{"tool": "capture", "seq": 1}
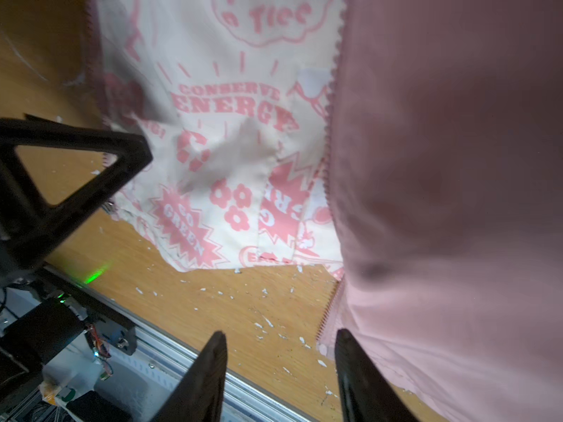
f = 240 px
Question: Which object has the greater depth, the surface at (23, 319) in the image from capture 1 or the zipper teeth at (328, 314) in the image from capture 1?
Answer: the surface at (23, 319) in the image from capture 1

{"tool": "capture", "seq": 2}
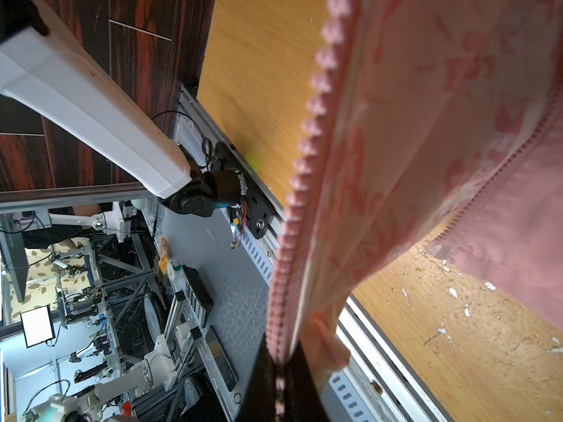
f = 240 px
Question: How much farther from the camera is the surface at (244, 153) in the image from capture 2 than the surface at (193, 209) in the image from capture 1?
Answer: 11.1 inches

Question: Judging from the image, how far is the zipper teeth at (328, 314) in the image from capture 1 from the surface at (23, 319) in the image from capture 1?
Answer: approximately 14.7 inches

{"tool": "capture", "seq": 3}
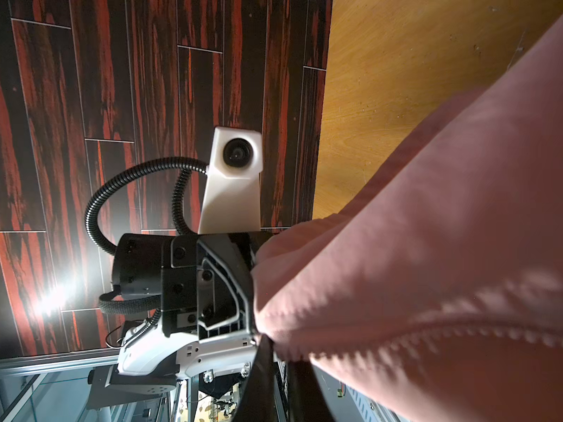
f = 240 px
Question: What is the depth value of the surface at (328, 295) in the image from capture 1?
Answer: approximately 7.1 inches

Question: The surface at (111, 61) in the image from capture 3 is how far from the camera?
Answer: approximately 21.9 inches

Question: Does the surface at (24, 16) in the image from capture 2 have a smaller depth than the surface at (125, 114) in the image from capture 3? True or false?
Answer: true

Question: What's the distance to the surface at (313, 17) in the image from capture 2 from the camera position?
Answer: approximately 11.7 inches

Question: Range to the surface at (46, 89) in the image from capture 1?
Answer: approximately 7.2 inches

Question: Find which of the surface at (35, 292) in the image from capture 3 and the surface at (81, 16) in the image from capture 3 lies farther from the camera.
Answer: the surface at (35, 292) in the image from capture 3

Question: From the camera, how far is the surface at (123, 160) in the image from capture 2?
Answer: approximately 11.1 inches

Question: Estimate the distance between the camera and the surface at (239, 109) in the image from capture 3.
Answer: approximately 25.8 inches

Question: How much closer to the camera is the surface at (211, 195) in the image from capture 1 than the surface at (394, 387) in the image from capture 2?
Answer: 5.8 inches

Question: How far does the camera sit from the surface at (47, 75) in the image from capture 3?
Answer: approximately 21.0 inches

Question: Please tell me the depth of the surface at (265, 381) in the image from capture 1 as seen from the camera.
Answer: approximately 10.5 inches

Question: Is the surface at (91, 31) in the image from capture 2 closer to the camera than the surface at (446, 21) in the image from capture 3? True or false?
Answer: false

